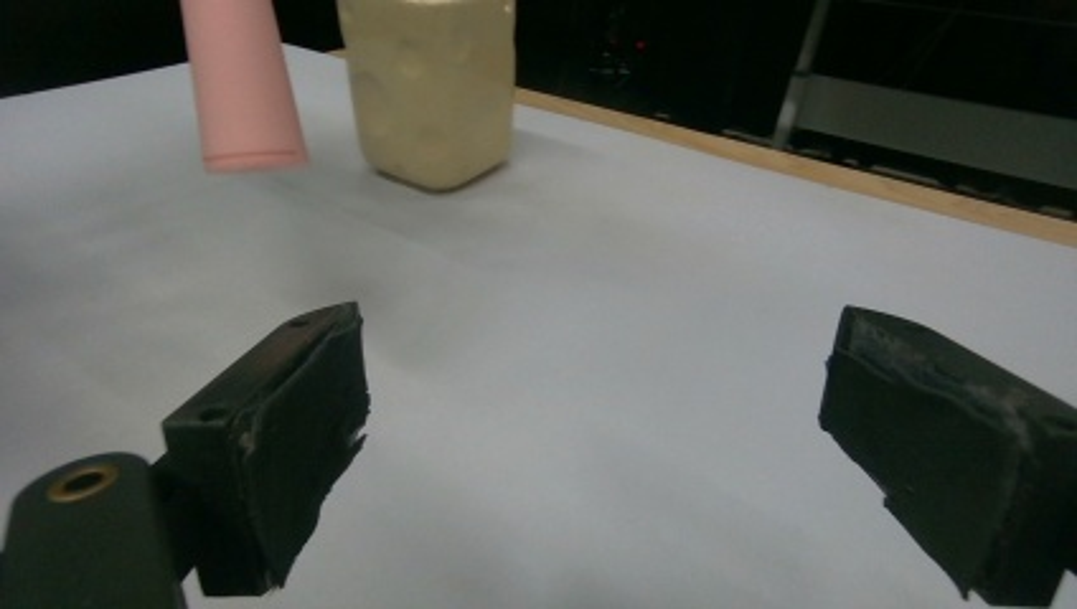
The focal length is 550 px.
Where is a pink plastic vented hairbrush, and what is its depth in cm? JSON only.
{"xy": [245, 100], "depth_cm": 17.3}
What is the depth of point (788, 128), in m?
1.577
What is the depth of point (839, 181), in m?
0.437
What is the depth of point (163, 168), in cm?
36.6
